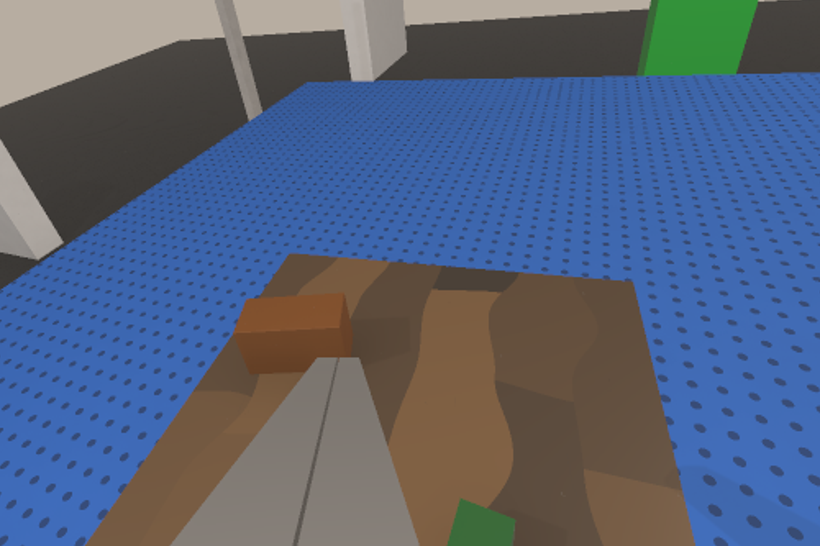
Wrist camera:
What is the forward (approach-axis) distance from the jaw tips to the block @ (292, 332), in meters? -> About 0.155 m.
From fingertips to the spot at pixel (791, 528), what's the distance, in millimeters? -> About 241 mm.
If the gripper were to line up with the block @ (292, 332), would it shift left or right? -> Left.
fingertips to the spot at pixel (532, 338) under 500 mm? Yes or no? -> Yes.
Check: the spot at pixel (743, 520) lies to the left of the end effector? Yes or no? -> No.
